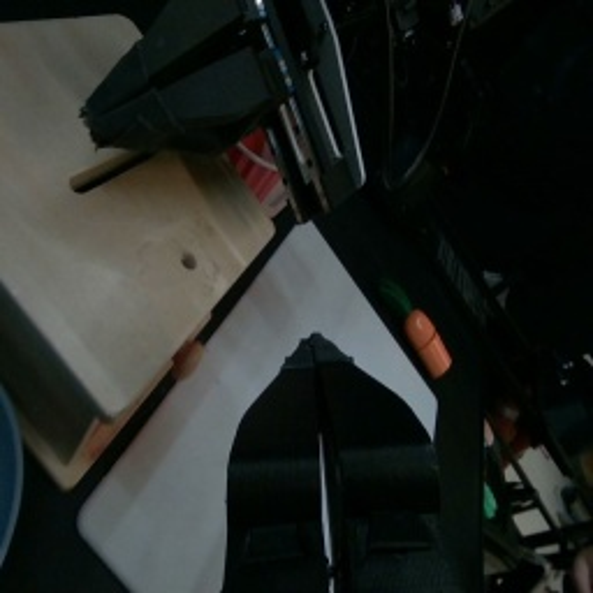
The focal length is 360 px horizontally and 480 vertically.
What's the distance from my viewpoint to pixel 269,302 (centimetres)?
33.9
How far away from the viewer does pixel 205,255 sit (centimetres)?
18.9
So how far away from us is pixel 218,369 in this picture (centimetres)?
28.0
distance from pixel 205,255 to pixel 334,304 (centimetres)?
22.7
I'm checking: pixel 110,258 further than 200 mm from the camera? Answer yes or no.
no
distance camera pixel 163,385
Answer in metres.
0.249
